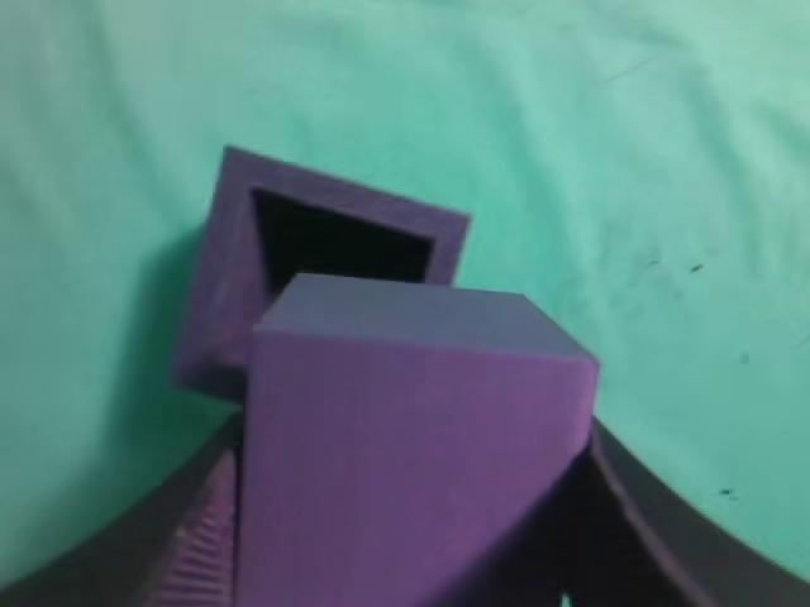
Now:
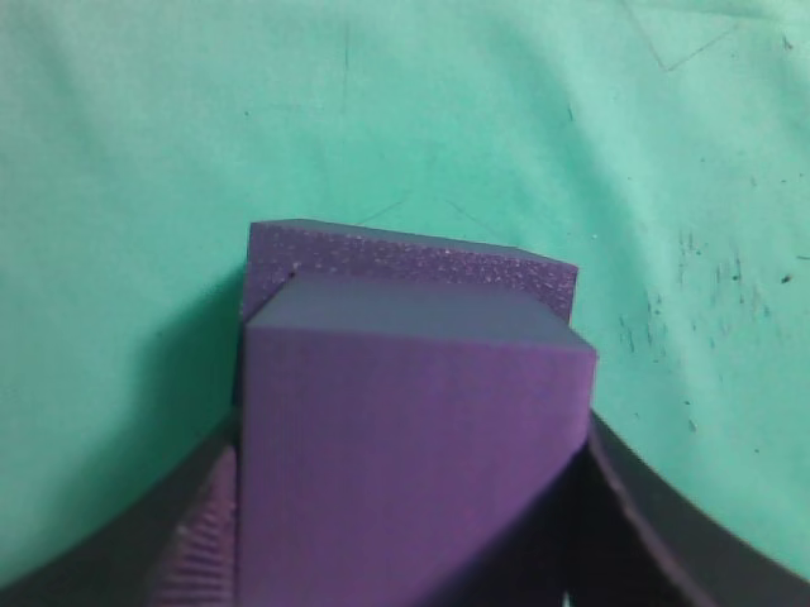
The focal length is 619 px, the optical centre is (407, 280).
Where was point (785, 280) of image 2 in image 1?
[696, 268]
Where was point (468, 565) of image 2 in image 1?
moved
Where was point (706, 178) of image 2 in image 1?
[630, 176]
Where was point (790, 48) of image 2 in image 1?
[705, 74]
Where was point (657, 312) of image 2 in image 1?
[581, 286]
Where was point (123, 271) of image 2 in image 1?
[134, 214]
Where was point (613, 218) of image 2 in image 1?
[548, 203]
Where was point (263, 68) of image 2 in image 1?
[267, 56]
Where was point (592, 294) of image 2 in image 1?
[527, 267]
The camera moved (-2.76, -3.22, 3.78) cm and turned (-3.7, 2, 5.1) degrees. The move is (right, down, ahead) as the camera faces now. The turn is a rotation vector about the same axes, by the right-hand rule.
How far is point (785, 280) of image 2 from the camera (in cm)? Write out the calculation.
Match in image 1: (696, 268)
Lens distortion: small
Without the rotation = (696, 268) rotated by (3.7, -2, -5.1) degrees = (667, 204)
Shift in x = 667 − 785 = -118 px
Pixels from centre = 667 − 407 = 260 px
Depth = (focal length × move right − pixels from centre × move ahead) / shift = (619 × (-2.76) − 260 × 3.78) / (-118) = (-1708.44 − 982.8) / (-118) = -2691.24 / (-118) = 22.8 cm
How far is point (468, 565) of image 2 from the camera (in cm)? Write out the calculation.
Match in image 1: it moved, so can't triangulate
Depth ≈ 10.1 cm
